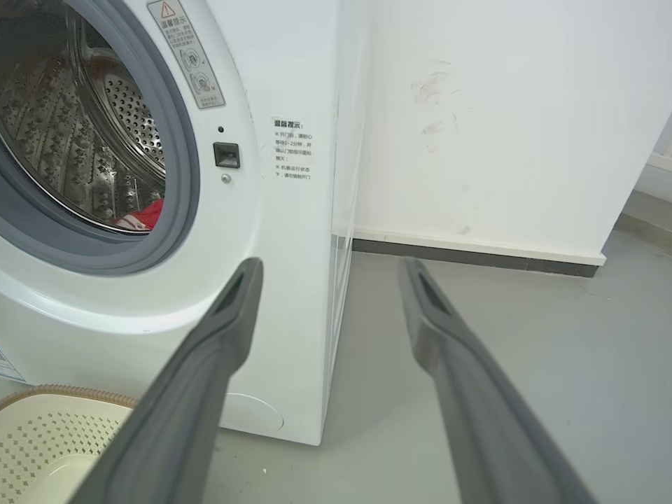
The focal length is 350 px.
Prompt: Please compare the basket at (x=13, y=448) and the spot at (x=29, y=380) and say which is nearer to the camera.
Response: The basket at (x=13, y=448)

Prompt: What's the depth to the spot at (x=380, y=250) in inches?
Response: About 41 in

Prompt: What distance is the spot at (x=365, y=388) from the camera at in inches?
Response: About 26 in

